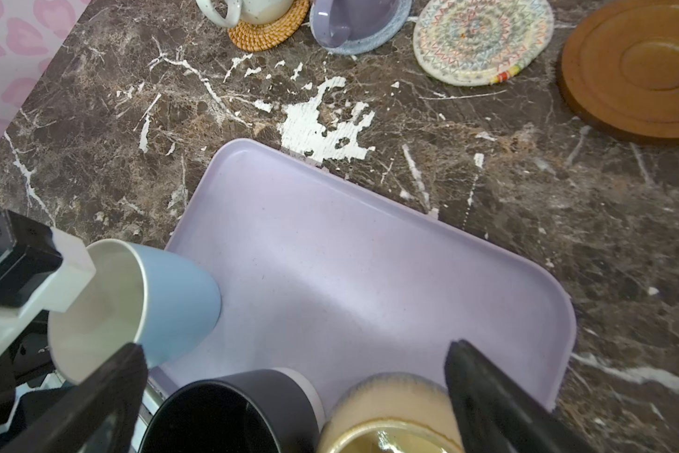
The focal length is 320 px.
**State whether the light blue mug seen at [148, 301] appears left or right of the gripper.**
left

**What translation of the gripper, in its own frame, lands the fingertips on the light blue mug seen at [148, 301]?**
left 89 mm; down 66 mm; forward 85 mm

